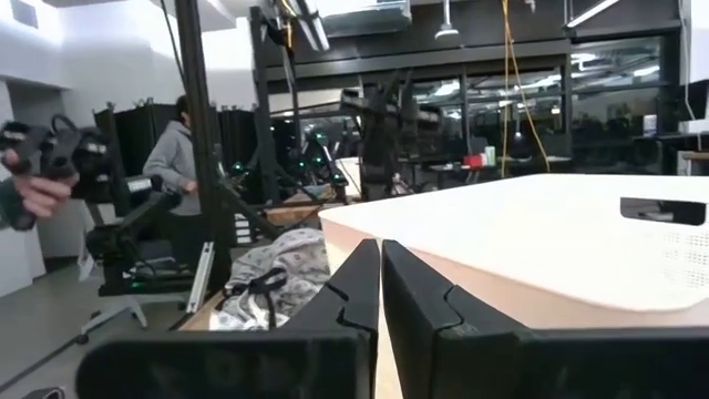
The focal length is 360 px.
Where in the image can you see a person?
(183, 166)

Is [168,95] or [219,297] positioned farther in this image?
[168,95]

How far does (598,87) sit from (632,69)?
412mm

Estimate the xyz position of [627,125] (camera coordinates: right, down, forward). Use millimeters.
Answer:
(3322, -886, 4332)

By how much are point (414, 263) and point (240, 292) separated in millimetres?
578

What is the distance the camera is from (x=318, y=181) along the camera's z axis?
2.614 meters

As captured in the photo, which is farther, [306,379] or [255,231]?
[255,231]

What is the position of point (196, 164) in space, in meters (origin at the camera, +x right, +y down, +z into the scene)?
(-0.331, -0.073, 0.763)

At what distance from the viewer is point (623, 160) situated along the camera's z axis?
429.1 centimetres

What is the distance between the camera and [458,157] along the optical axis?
4.712m

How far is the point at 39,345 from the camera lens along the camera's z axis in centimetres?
262.5

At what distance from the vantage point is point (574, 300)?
0.128 m

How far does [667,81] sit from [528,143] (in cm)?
169.7

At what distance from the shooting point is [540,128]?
14.978 feet

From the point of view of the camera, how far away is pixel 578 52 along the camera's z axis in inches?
173.13

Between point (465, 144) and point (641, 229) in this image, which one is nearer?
point (641, 229)

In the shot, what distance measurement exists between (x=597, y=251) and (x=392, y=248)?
1.555ft

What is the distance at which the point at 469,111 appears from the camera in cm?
463.7
